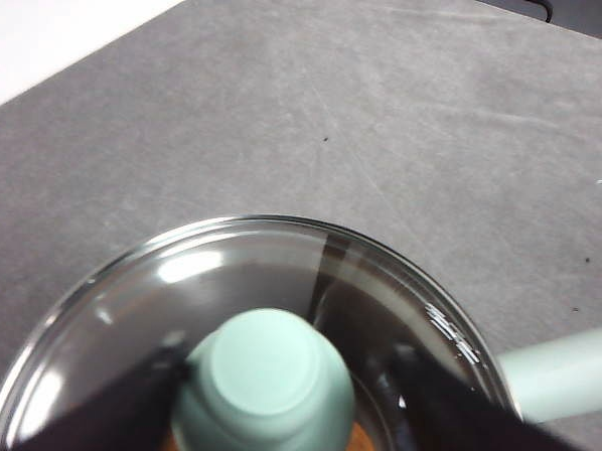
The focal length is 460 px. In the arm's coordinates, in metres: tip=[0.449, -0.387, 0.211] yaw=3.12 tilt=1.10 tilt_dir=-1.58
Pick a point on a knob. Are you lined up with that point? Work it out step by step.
Knob: at (265, 388)
Spot straight below the gripper: (291, 351)
Error right in the image: about -0.006 m
Error up in the image: about -0.017 m
Image right, in the arm's axes = (cos(yaw), sin(yaw)) = (cos(3.12), sin(3.12)) = (-1.000, 0.022)
Image up, in the arm's axes = (-sin(yaw), cos(yaw)) = (-0.022, -1.000)
Move = error right * image right + error up * image up = -0.006 * (-1.000, 0.022) + (-0.017) * (-0.022, -1.000) = (0.006, 0.017) m
New position = tip + move = (0.449, -0.387) + (0.006, 0.017) = (0.455, -0.370) m
Length of the move = sqrt(0.006^2 + 0.017^2) = 0.018 m
Lined up (within 0.02 m)? 0.018 < 0.02, so yes
